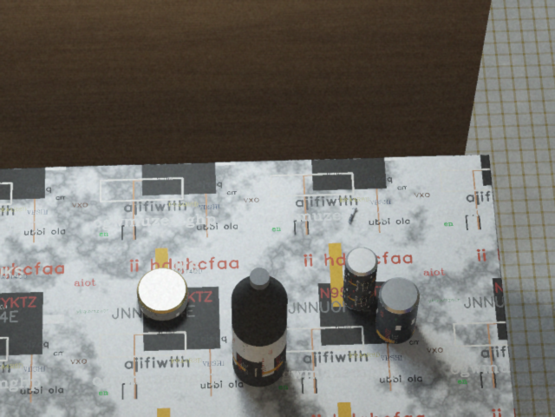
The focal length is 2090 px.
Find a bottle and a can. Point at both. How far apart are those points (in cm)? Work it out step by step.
Bottle: at (259, 328), depth: about 323.2 cm
Can: at (162, 294), depth: about 346.5 cm
Difference across the image: about 16.9 cm
Depth difference = 346.5 - 323.2 = 23.3 cm
Straight-line distance = sqrt(difference across the image^2 + depth difference^2) = sqrt(16.9^2 + 23.3^2) = 28.8 cm
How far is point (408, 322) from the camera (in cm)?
339.9
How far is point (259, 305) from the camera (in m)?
3.200
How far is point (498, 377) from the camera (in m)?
3.436
